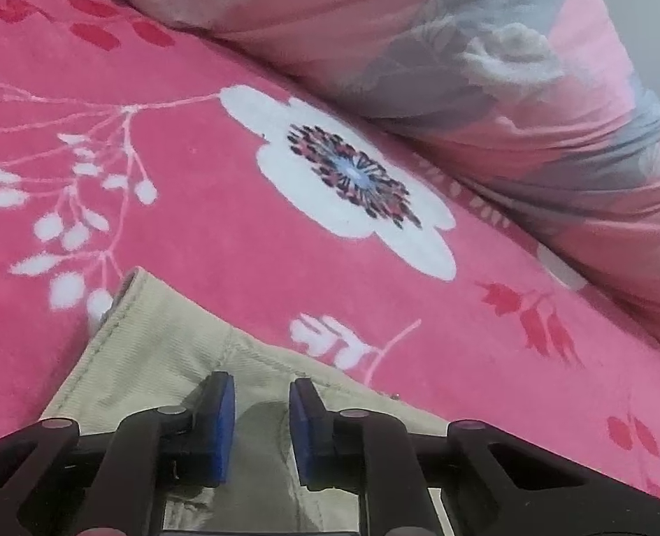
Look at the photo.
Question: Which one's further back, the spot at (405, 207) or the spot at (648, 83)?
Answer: spot at (648, 83)

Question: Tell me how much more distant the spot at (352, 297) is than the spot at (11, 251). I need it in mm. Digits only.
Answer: 125

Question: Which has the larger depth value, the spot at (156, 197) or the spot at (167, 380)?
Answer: spot at (156, 197)

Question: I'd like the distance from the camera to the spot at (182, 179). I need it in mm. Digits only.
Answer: 265

